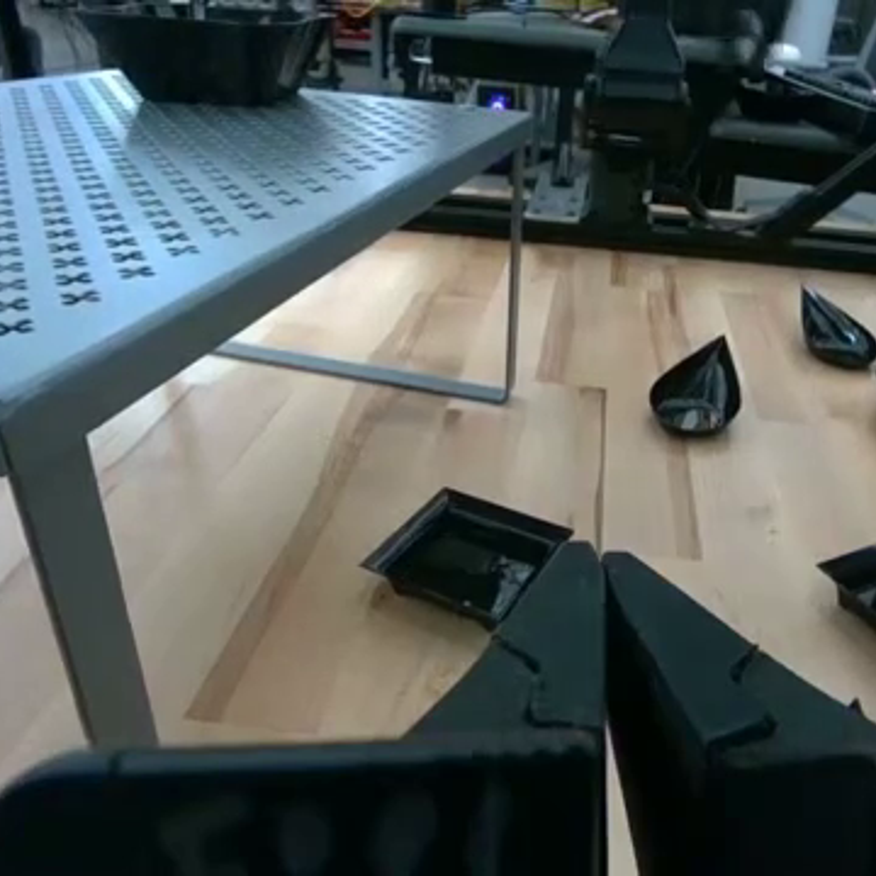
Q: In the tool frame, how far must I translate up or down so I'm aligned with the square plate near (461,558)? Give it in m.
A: Down by 0.098 metres.
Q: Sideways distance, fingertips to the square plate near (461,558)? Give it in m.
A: Left by 0.042 metres.
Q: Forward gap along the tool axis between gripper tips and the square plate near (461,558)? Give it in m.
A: 0.192 metres.
